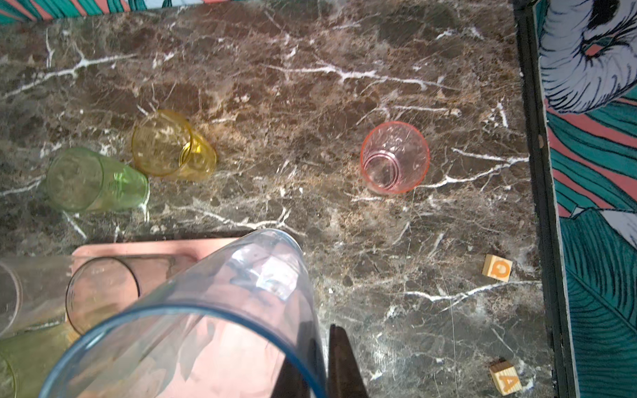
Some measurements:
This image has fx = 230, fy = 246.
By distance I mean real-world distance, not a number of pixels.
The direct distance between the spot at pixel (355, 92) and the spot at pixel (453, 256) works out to 291 millimeters.
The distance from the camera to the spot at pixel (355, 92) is 397 millimeters.
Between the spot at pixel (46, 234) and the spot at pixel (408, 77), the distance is 670 millimeters.
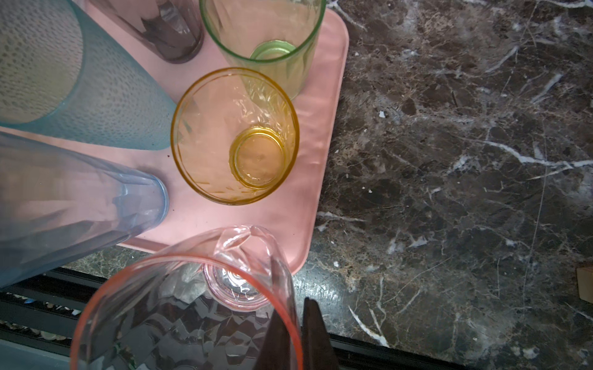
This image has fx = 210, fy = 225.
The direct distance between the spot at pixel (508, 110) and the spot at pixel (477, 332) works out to 225 millimeters.
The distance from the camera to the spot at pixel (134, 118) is 159 millimeters.
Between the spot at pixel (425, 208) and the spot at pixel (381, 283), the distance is 89 millimeters.
